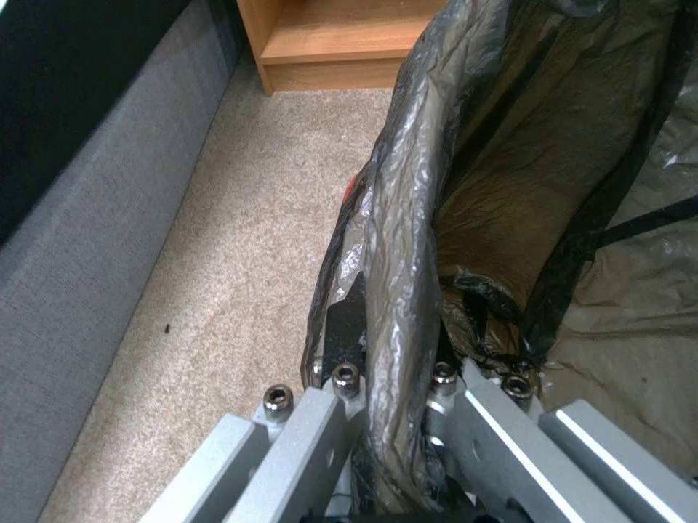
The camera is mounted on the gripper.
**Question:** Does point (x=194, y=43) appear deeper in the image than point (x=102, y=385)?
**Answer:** Yep

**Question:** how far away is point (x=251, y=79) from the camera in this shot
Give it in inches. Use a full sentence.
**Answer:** Along the camera's viewing axis, point (x=251, y=79) is 34.6 in out.

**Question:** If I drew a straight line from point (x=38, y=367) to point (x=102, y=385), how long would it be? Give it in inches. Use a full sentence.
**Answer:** As the crow flies, point (x=38, y=367) to point (x=102, y=385) is 4.4 in.

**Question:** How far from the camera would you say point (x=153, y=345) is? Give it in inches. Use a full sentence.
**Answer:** Point (x=153, y=345) appears at a camera distance of 23.6 in.

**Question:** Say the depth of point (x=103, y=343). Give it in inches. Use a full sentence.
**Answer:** The range from the camera to point (x=103, y=343) is 22.7 in.

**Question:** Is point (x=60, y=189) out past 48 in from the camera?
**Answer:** Nope

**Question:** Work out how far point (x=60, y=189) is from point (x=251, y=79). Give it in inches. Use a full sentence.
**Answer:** The actual distance between point (x=60, y=189) and point (x=251, y=79) is close to 19.6 in.

